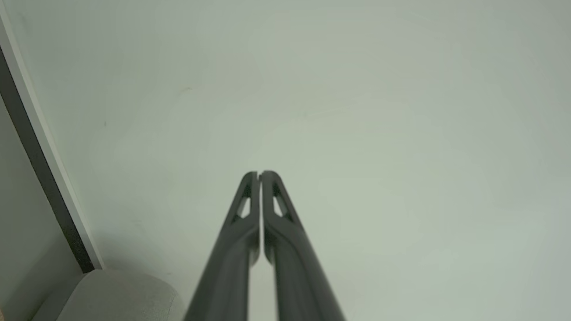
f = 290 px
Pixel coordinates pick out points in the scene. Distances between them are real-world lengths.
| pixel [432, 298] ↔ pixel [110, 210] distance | 97.8 cm |
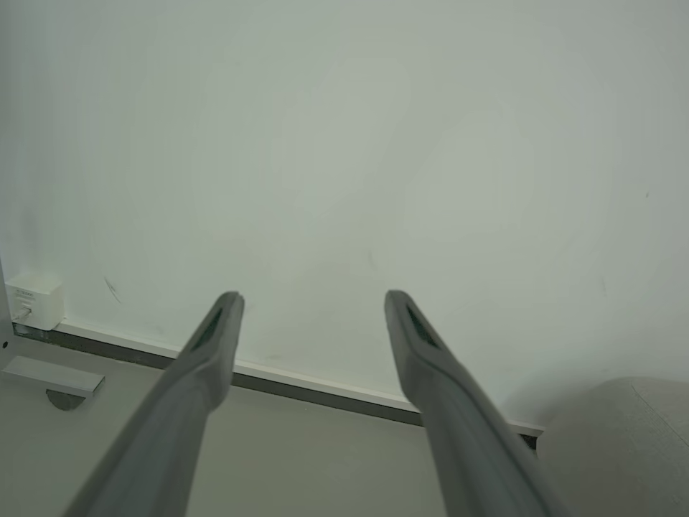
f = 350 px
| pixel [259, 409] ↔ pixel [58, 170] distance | 57.9 cm |
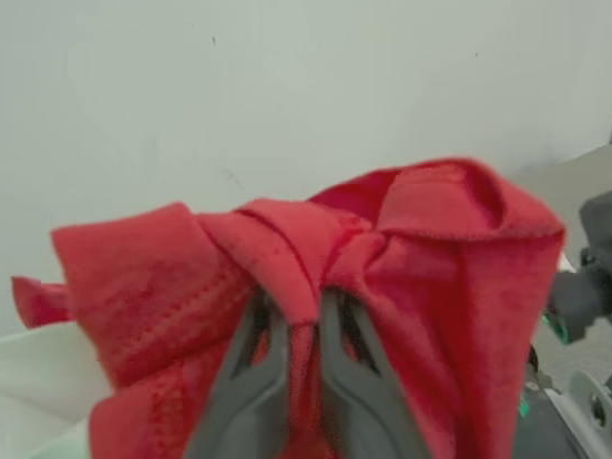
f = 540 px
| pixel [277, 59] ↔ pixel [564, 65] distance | 87.2 cm |
